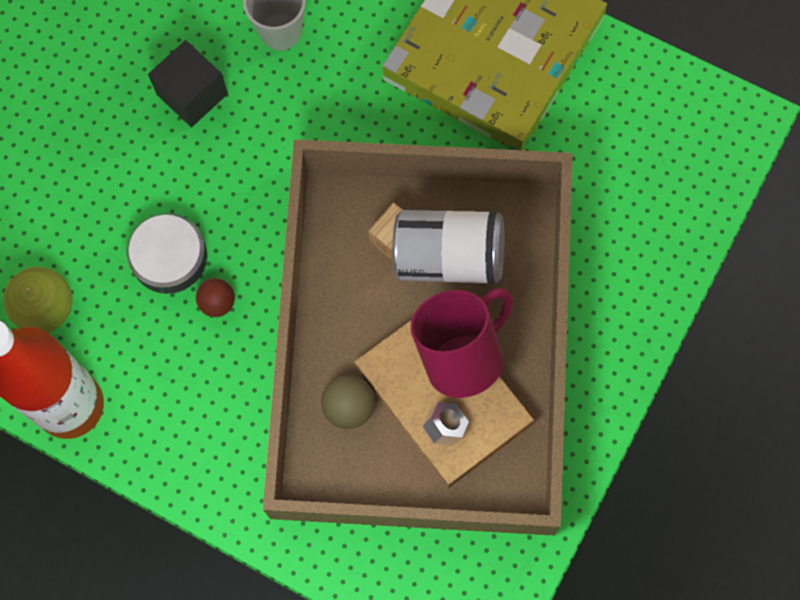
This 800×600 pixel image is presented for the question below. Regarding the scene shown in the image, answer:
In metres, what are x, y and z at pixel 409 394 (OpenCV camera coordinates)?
(0.010, 0.100, 1.611)

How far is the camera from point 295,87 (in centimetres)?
174.1

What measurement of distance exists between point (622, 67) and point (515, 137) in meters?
0.166

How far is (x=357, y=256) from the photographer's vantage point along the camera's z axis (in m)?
1.682

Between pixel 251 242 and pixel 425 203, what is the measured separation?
19.8 cm

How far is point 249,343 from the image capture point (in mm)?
1661

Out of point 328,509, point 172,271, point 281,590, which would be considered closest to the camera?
point 328,509

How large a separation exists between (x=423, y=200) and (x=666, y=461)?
0.745 meters

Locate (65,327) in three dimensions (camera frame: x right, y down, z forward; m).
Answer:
(-0.367, 0.030, 1.670)

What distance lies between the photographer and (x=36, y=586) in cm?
221.5

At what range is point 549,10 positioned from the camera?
171.7 cm

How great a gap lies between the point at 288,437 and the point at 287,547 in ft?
0.382

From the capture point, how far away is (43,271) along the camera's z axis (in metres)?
1.628

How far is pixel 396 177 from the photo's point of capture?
1706 millimetres

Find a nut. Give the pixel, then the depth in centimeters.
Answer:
(437, 427), 156.2 centimeters

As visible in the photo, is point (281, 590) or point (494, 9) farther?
point (281, 590)

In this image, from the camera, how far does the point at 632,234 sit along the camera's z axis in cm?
168.5

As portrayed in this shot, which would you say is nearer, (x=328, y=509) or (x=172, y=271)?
(x=328, y=509)
